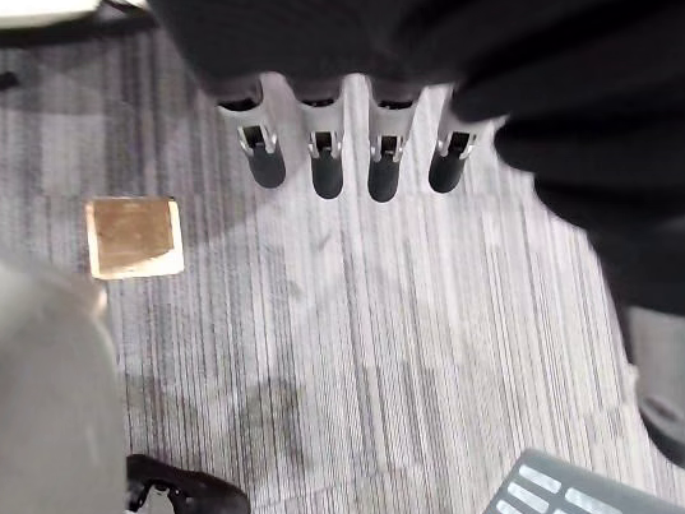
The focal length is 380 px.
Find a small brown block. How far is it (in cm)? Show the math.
Location: (134, 234)
Edge pixels: (131, 198), (138, 276)
Span in the image = √((138 - 131)² + (276 - 198)²) = 78 px
True span ≈ 10.3 cm
Depth = focal length · true span / span in the image = 380 · 10.3 / 78 = 50.2 cm
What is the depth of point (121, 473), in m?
0.16
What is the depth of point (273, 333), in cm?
55.7
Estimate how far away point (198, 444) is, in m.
0.51
